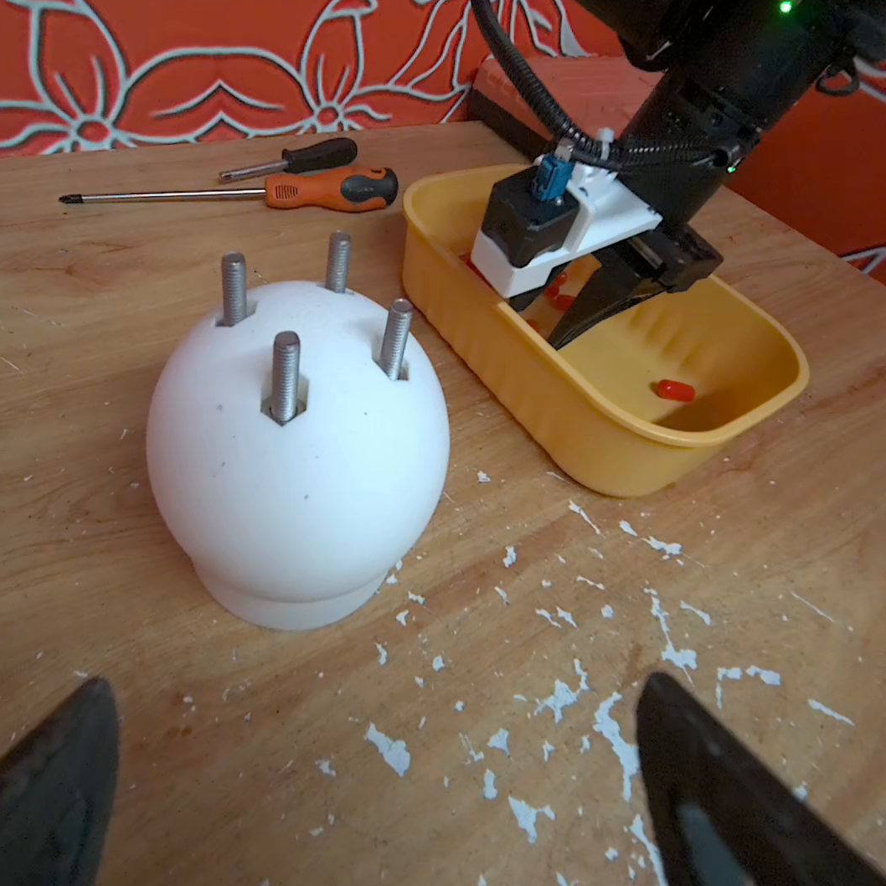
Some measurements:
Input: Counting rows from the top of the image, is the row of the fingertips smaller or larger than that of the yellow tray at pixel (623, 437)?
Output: larger
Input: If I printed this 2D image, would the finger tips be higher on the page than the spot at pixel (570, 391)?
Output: no
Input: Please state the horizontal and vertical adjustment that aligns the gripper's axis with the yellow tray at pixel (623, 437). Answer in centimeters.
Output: right by 12.1, down by 5.7
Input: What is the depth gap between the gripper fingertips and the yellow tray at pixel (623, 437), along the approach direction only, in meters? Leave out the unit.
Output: 0.171
